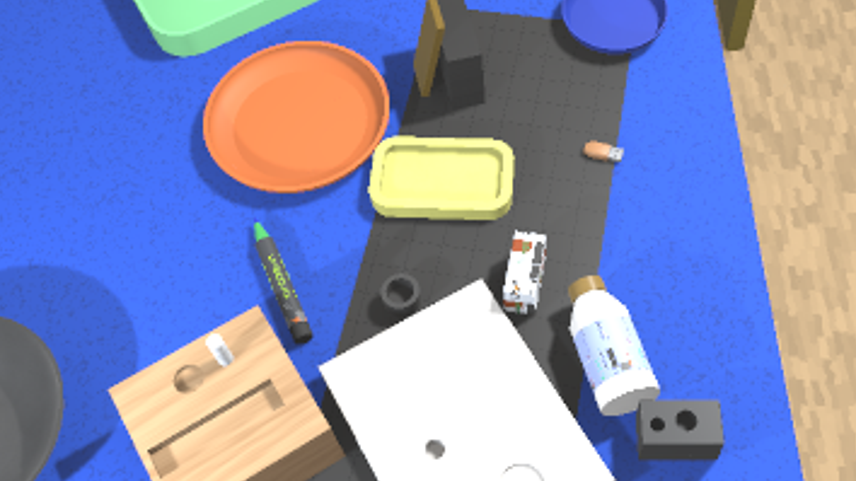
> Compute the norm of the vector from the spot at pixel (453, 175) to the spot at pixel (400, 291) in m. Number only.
0.12
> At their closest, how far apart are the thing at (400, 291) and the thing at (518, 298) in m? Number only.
0.07
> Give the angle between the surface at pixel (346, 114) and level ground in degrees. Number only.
0
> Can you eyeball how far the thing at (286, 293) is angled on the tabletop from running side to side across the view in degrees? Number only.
67
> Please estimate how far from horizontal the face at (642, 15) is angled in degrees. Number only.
1
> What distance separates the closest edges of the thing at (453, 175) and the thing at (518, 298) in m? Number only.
0.04
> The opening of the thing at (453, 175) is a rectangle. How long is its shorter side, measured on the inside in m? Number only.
0.06
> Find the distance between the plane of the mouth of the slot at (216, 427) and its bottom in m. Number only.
0.01
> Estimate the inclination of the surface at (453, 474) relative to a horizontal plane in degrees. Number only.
0
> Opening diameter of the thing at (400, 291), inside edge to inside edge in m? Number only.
0.02
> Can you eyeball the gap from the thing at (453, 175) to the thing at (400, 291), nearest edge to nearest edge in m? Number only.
0.07
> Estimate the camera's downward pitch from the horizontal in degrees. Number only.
60
